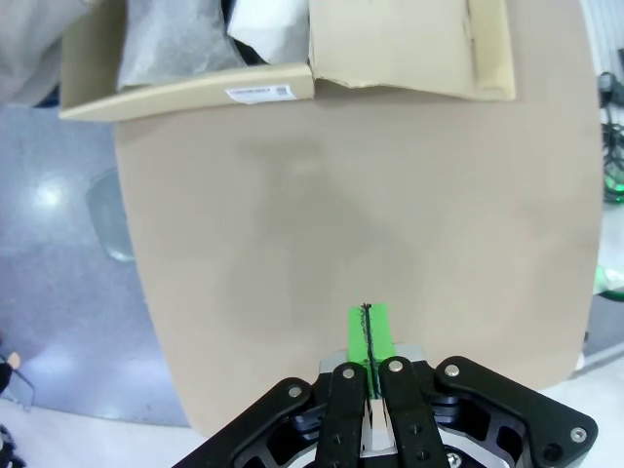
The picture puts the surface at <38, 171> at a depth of 123.5cm.
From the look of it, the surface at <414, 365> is 11.2cm from the camera.
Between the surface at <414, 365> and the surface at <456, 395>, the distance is 2.0cm.
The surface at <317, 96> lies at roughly 33.9cm from the camera.
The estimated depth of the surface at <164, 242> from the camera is 37.7cm.
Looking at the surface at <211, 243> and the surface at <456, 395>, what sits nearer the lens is the surface at <456, 395>.
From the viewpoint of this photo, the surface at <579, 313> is 40.6cm away.
